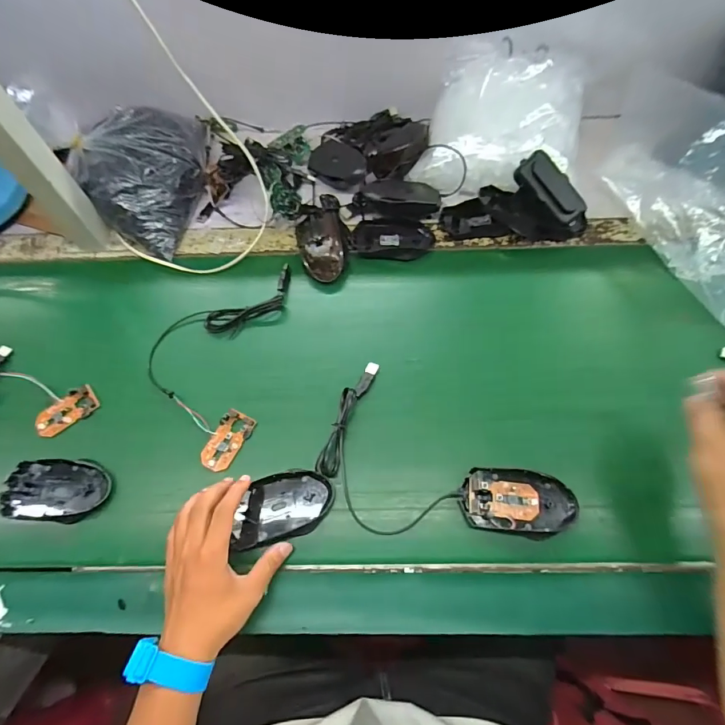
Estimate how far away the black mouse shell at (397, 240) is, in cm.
60.7
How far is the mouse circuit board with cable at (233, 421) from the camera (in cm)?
52.1
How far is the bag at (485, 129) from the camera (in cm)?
62.0
